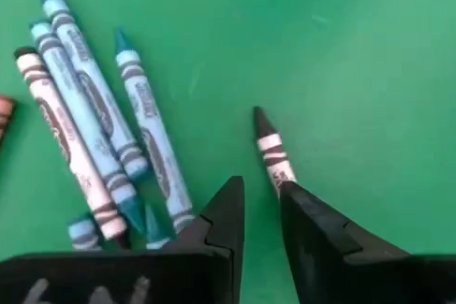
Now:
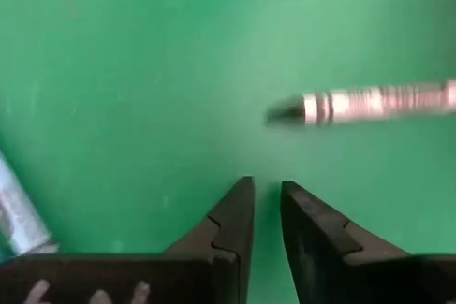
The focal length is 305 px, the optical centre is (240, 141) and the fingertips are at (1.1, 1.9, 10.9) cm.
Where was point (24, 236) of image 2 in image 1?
[178, 198]
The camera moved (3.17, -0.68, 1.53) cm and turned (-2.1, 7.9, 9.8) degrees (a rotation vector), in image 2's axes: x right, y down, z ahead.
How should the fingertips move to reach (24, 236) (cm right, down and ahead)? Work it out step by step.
Match in image 1: (178, 198)
Lens distortion: small
Corrected for the turn = (178, 198) rotated by (2.1, -7.9, -9.8) degrees = (144, 202)
Parallax in x = 144 - 24 = 120 px
Pixels from centre = 144 - 240 = -96 px
Depth = (focal length × move right - pixels from centre × move ahead) / parallax = (305 × 3.17 - (-96) × 1.53) / 120 = (966.85 - (-146.88)) / 120 = 1113.73 / 120 = 9.3 cm
Right of the camera = (x - centre x) × depth / focal length = (24 - 240) × 9.3 / 305 = -6.6 cm
Down from the camera = (y - centre y) × depth / focal length = (236 - 141) × 9.3 / 305 = 2.9 cm
Offset = (right, down, depth) - fingertips = (-6.6, 2.9, 9.3) - (1.1, 1.9, 10.9) = (-7.7, 1.0, -1.6) cm
If I closed now, would that point be between the fingertips? no
